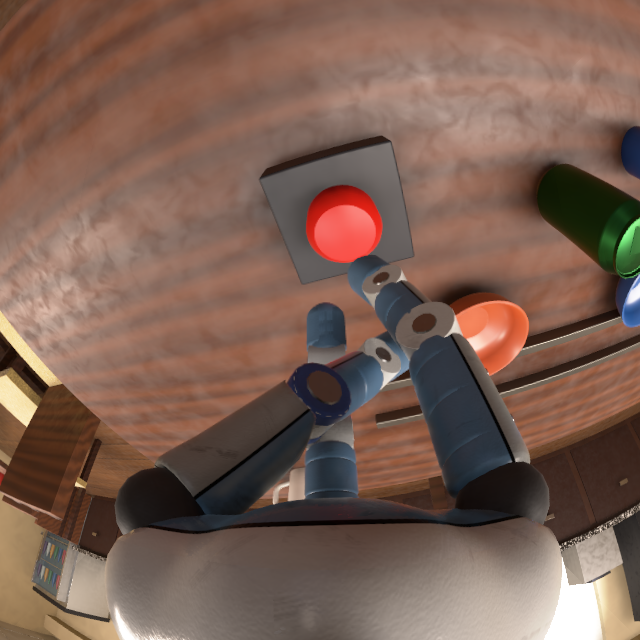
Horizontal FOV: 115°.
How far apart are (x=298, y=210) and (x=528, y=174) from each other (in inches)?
8.64

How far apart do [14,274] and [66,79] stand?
0.916 feet

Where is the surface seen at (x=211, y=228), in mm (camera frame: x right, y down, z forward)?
(-101, -85, 276)

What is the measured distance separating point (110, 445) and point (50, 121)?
2842 millimetres

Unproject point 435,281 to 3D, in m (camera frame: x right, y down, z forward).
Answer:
(0.119, -0.040, 0.313)

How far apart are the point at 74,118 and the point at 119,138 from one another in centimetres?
6.0

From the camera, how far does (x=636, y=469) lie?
176.1cm

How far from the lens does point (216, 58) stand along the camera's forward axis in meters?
0.179

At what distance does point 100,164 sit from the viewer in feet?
0.740

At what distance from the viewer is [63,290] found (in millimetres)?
315

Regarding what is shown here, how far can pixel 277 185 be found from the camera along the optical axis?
0.217m

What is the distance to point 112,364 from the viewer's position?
0.400 metres

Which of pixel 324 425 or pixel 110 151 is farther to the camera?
pixel 110 151

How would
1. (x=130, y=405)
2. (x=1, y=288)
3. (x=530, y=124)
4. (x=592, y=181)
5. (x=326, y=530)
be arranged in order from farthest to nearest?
(x=130, y=405)
(x=1, y=288)
(x=530, y=124)
(x=592, y=181)
(x=326, y=530)

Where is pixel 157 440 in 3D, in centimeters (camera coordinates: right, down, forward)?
(-32.0, 23.7, 54.1)

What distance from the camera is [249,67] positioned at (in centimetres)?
18.7

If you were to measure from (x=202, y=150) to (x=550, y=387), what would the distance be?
600 millimetres

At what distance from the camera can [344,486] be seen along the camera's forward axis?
0.098 metres

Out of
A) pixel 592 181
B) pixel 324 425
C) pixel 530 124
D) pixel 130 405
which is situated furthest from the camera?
pixel 130 405

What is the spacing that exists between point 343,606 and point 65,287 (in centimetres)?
44.1

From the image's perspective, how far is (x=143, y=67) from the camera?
175 mm

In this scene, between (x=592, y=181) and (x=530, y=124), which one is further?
(x=530, y=124)

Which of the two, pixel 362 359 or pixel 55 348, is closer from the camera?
pixel 362 359
